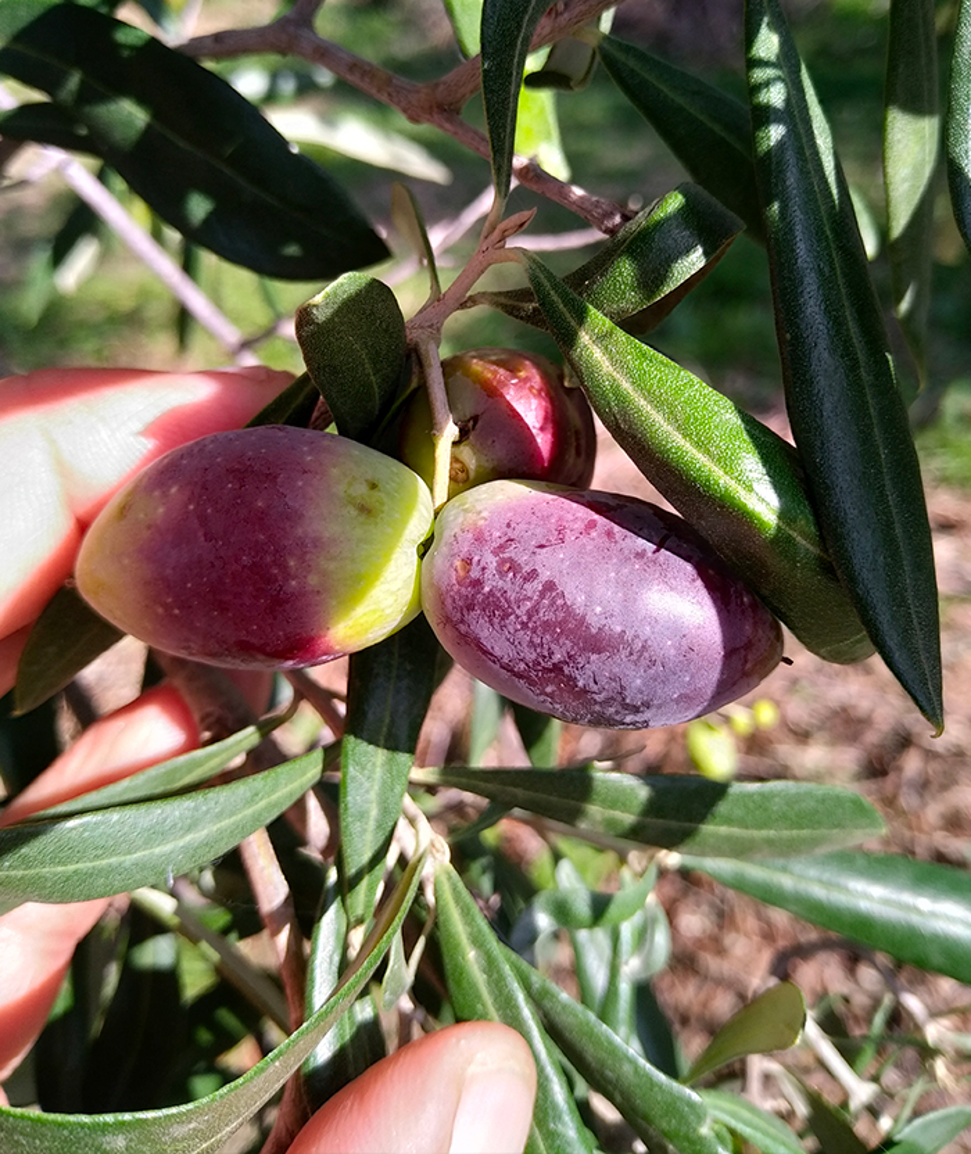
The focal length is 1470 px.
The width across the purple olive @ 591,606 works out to 16 millimeters.
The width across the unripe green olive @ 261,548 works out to 17 millimeters.
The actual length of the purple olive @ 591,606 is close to 25 millimeters.
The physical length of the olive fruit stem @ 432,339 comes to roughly 23 millimeters.
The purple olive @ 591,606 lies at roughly 100 millimeters from the camera.
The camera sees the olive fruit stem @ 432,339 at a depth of 113 millimeters.
